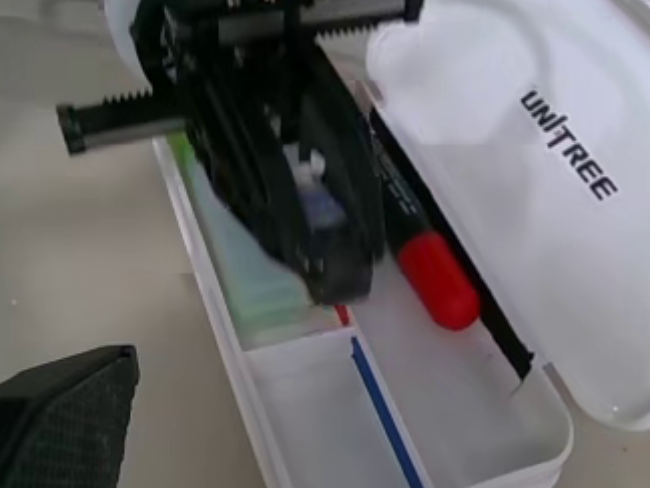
<question>In this photo, does the red marker at (436, 280) lie less than 150 mm from the point the shot was taken from?</question>
<answer>Nope.</answer>
<question>What's the z-distance of the green-capped pale marker at (227, 239) from the camera? Roughly is fine. Answer in a sentence.</question>
<answer>The z-distance from the camera to the green-capped pale marker at (227, 239) is 256 mm.</answer>
<question>How far does the camera sit from point (500, 49)? Roughly is fine. Tell me briefly.</question>
<answer>The photo places point (500, 49) at a depth of 272 mm.</answer>
<question>Need depth of point (147, 217) from the camera. Roughly is fine. Tell me briefly.</question>
<answer>The distance between the lens and point (147, 217) is 287 mm.</answer>
<question>Is it the case that point (99, 189) is closer to the camera than point (279, 290)?</question>
<answer>Nope.</answer>
<question>Depth of point (438, 440) from the viewer? Roughly is fine. Tell me briefly.</question>
<answer>The z-distance from the camera to point (438, 440) is 225 mm.</answer>
<question>Checking: how far is point (440, 231) from my camera right now? Roughly is fine. Tell me briefly.</question>
<answer>Point (440, 231) has a depth from the camera of 257 mm.</answer>
